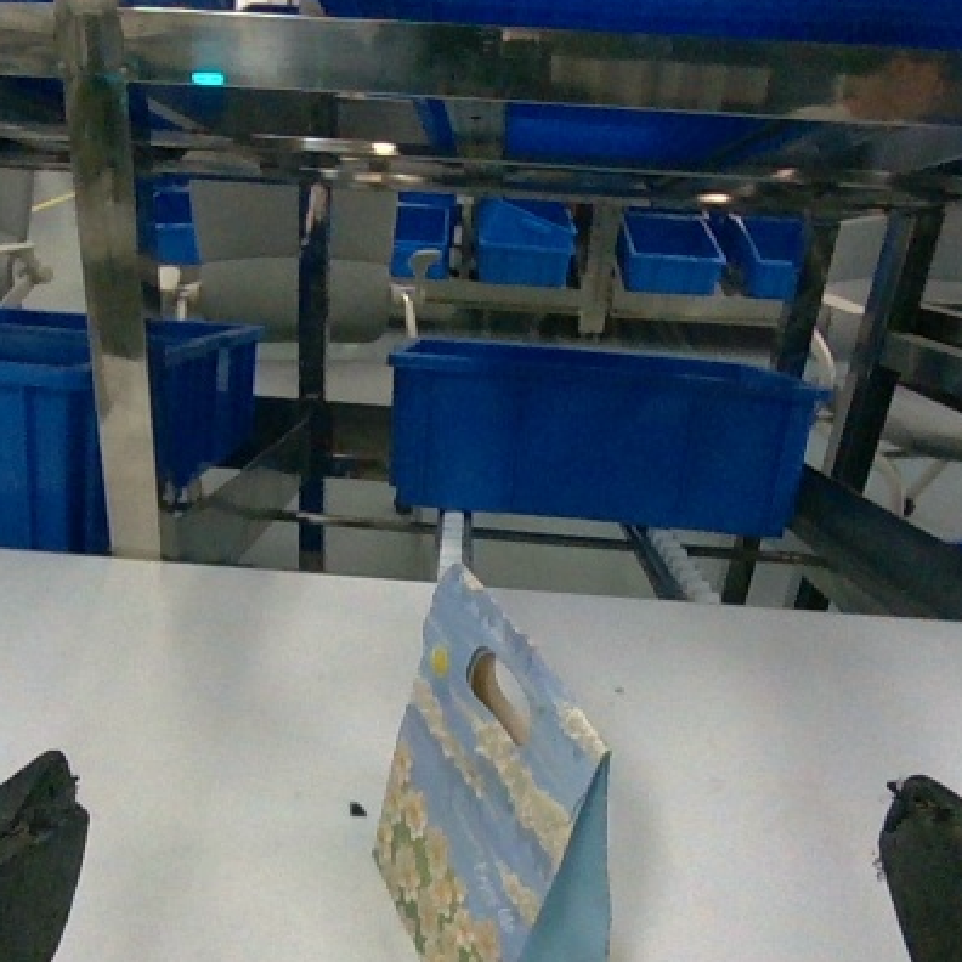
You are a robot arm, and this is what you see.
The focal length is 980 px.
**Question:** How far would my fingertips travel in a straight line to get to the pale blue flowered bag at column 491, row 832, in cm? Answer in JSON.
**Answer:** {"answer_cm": 27}

